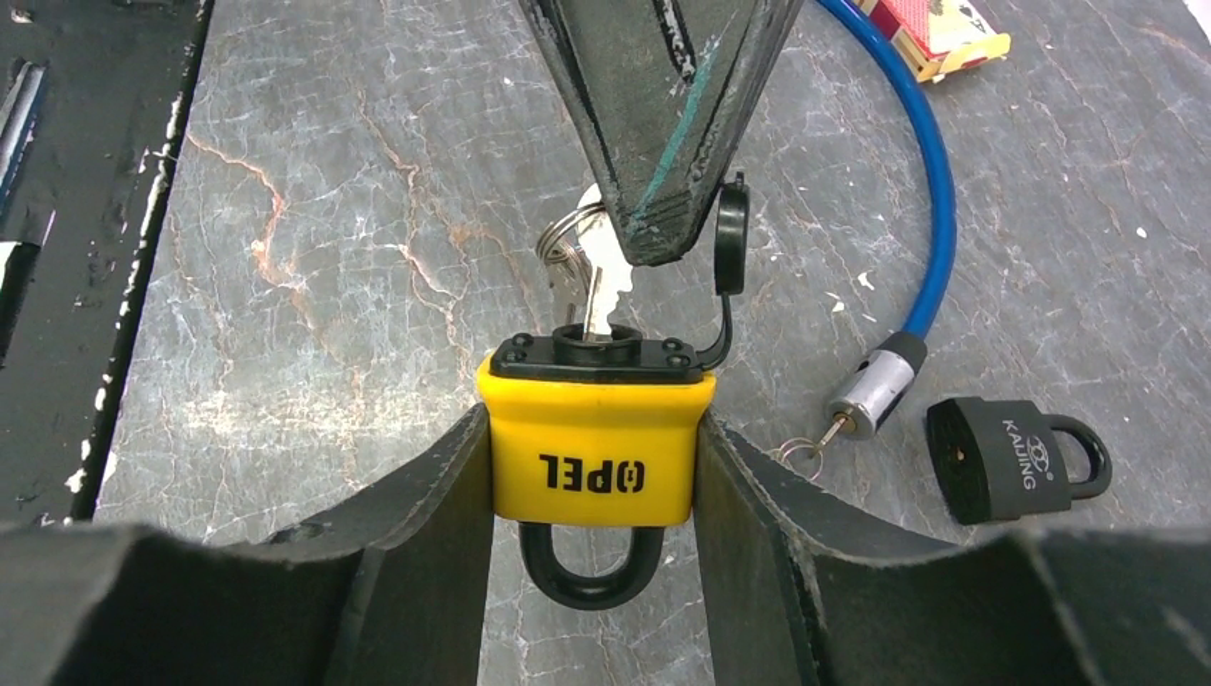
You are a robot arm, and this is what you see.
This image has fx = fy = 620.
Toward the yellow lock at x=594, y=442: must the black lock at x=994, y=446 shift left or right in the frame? left
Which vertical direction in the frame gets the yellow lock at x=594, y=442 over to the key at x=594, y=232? up
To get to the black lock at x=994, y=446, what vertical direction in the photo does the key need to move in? down
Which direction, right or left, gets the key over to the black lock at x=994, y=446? right
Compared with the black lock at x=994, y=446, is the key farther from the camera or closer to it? closer
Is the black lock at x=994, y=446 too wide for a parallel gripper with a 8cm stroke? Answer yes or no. no
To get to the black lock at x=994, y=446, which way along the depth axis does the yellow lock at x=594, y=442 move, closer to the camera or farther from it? farther
